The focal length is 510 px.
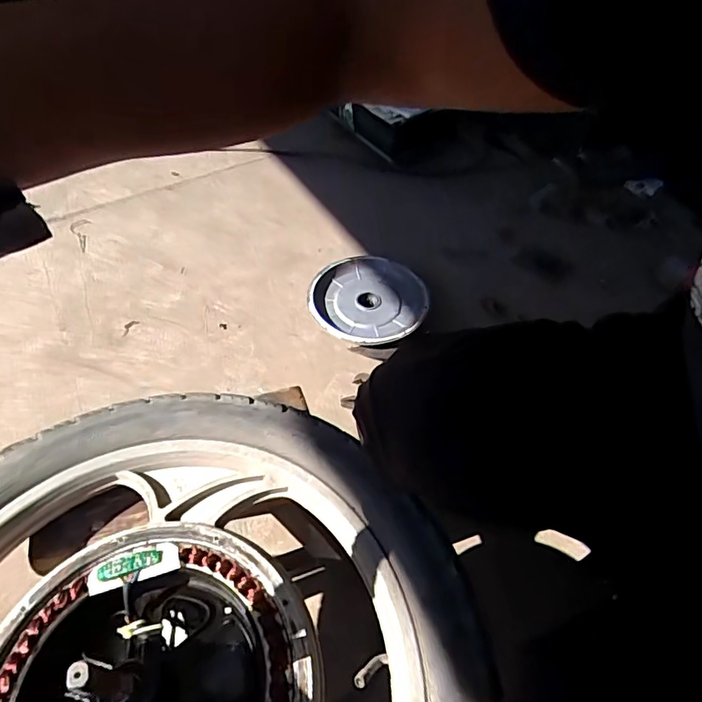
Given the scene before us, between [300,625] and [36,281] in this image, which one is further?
[36,281]

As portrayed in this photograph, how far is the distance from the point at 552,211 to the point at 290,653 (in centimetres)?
103.5

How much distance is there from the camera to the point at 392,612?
0.360m

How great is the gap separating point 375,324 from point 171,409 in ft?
1.662

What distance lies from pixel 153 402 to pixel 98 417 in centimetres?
4.7

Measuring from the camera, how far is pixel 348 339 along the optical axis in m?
0.872

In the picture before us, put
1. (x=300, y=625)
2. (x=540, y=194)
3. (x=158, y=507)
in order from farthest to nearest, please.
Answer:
1. (x=540, y=194)
2. (x=158, y=507)
3. (x=300, y=625)

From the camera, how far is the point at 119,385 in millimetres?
862

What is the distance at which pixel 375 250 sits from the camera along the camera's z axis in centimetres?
105.3

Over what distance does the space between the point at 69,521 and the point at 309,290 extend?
0.599 metres

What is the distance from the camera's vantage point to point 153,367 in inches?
34.85

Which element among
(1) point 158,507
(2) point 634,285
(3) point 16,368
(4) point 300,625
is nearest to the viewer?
(4) point 300,625

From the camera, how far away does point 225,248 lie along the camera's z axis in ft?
3.508

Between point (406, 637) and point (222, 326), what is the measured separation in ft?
2.311

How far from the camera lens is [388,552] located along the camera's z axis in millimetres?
382

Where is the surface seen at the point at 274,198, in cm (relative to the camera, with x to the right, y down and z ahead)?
(-16.8, -33.5, 111.8)

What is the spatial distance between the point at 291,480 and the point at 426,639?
158 millimetres

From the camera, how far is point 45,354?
887mm

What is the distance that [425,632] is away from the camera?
0.343m

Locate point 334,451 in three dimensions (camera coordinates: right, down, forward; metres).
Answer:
(-0.014, 0.085, 0.433)

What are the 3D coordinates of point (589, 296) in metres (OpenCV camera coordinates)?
(0.454, -0.104, 0.967)

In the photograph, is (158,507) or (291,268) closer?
(158,507)
